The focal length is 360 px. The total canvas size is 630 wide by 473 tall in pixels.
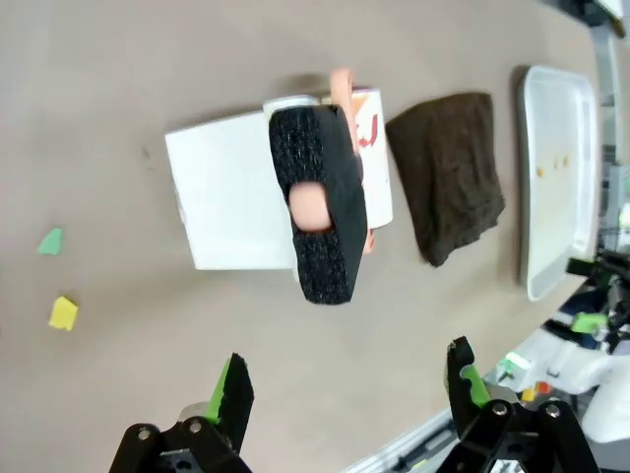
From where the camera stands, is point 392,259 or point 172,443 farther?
point 392,259

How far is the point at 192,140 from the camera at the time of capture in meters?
0.225

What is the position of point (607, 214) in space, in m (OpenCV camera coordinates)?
(1.454, -0.137, 1.347)

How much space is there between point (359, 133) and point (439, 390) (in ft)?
1.301

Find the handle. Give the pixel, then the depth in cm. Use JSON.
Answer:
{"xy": [315, 207], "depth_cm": 13.6}

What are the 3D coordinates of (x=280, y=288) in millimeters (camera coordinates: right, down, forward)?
(-31, 40, 305)

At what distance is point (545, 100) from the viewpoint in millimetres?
450

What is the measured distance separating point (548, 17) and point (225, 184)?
0.619 meters

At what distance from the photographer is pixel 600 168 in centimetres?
61.6

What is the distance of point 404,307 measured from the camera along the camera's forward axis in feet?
1.265

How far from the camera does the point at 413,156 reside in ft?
1.103

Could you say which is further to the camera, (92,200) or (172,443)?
(92,200)

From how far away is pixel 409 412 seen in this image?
1.453ft

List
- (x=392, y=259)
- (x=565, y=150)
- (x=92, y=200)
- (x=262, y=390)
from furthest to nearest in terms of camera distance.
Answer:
1. (x=565, y=150)
2. (x=392, y=259)
3. (x=262, y=390)
4. (x=92, y=200)

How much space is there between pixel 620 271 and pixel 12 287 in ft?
1.963

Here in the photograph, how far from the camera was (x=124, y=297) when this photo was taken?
0.242 meters

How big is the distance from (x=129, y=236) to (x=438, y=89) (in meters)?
0.329

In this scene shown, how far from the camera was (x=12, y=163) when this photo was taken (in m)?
0.180
